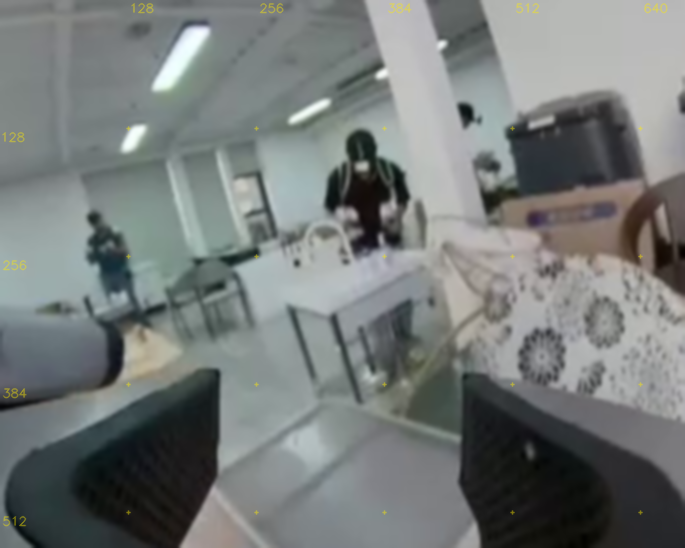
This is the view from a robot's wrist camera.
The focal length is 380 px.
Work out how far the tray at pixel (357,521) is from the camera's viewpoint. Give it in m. 0.37
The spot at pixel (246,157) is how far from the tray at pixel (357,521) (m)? 5.40
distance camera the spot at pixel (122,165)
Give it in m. 4.89
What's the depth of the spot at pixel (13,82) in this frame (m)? 2.24
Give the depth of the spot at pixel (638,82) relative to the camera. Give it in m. 1.61
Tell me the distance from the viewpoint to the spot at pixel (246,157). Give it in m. 5.22
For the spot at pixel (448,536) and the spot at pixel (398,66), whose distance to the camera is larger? spot at pixel (398,66)
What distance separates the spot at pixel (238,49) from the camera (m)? 3.30
